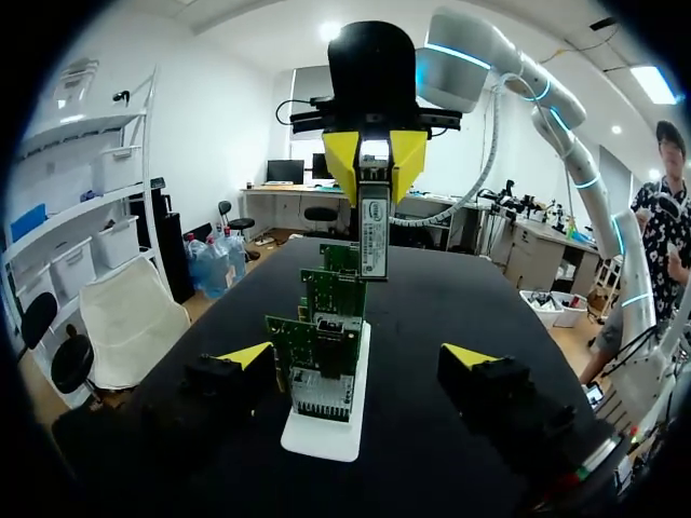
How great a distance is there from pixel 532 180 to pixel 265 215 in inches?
154.49

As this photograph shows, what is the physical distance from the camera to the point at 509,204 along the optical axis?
5.697 ft

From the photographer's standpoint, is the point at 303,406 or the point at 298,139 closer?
the point at 303,406

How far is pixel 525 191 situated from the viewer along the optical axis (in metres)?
2.372

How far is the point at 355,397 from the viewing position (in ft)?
0.770

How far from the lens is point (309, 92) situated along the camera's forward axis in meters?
2.515

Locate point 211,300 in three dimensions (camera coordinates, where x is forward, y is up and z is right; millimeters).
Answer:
(1585, -302, -1194)

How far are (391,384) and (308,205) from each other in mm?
3132

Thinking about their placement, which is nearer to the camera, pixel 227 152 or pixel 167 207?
pixel 167 207

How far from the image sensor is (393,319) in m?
0.392

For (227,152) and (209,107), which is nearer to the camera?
(209,107)

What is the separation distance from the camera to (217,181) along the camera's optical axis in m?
2.088

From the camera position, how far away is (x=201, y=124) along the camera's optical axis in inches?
62.35

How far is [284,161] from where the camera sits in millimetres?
2949

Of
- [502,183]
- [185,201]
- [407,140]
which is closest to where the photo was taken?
[407,140]

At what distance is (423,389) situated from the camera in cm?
25.4

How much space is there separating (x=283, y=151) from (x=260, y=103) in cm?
85.5

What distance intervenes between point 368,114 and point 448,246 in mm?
2870

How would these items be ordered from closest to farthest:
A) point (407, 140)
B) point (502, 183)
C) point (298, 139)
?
point (407, 140) → point (502, 183) → point (298, 139)

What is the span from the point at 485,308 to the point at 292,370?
0.429 m

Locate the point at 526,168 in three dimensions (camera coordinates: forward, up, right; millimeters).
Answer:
(2261, 1304, 2335)

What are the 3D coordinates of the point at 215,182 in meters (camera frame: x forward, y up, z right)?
(2.062, 0.902, -1.562)

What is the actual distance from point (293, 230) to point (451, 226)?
2.256 m
